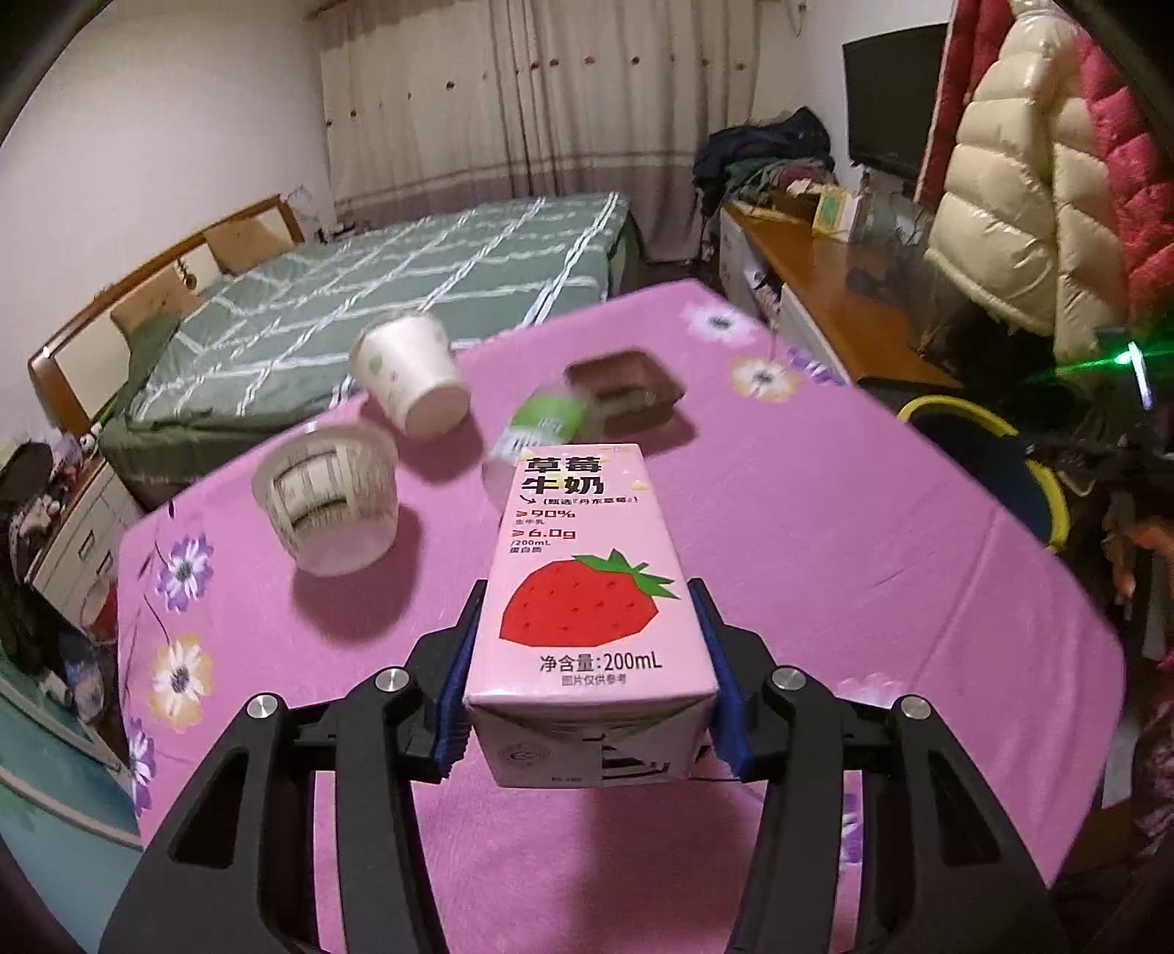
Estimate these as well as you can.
<question>Can you estimate how wide the carton at (593, 684) actually is? Tell me briefly.</question>
<answer>1.8 inches</answer>
<question>Compare the paper cup at (401, 359) with the carton at (593, 684): which one is closer to the camera? Tell me briefly.</question>
<answer>Going with the carton.</answer>
